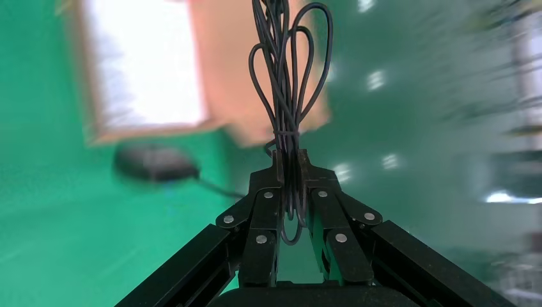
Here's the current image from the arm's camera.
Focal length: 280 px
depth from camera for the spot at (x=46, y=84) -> roughly 32.4 cm
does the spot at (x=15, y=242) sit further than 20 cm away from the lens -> yep
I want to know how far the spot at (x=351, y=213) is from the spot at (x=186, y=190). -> roughly 35.1 cm
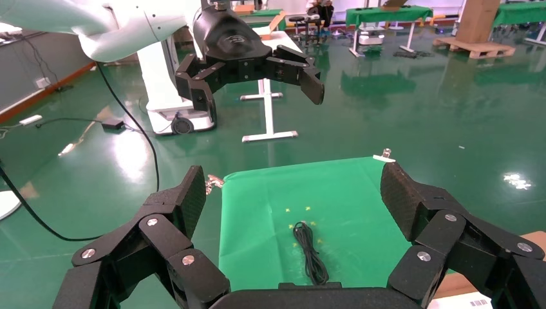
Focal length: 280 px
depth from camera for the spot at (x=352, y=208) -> roughly 81.1 cm
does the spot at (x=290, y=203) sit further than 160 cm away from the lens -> nope
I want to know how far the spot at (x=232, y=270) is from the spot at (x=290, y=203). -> roughly 26.4 cm
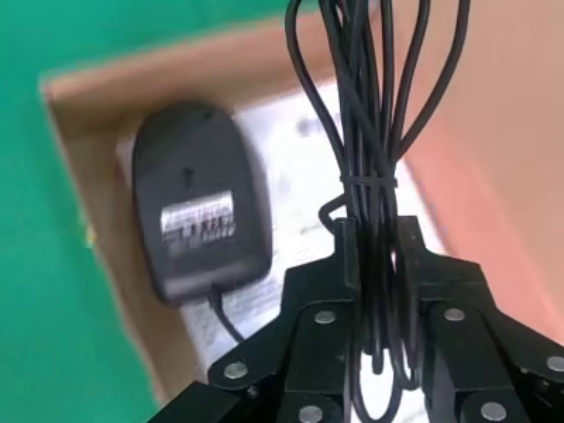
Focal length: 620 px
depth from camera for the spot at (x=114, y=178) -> roughly 31.7 cm
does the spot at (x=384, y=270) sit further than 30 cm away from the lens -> nope
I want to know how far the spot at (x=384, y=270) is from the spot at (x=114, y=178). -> roughly 20.6 cm
